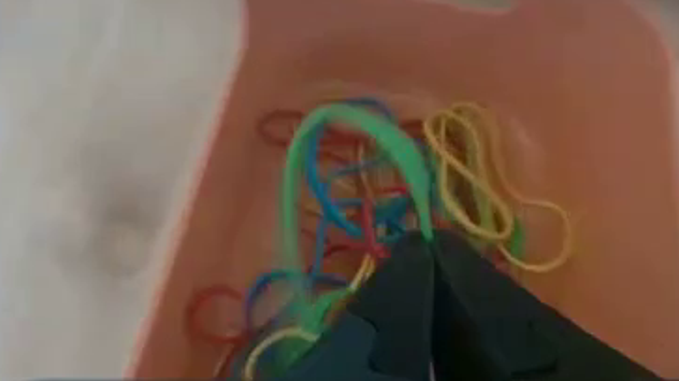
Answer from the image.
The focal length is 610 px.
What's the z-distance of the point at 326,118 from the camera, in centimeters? 24 centimeters, roughly.
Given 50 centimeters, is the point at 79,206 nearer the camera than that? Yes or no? yes
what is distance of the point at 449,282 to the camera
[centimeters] Around 8 centimeters.
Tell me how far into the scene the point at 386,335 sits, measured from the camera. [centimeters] About 7 centimeters.
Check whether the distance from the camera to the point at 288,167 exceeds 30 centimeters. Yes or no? no
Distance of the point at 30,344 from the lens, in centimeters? The depth is 21 centimeters.
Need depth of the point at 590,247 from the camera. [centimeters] Somewhere near 21 centimeters.
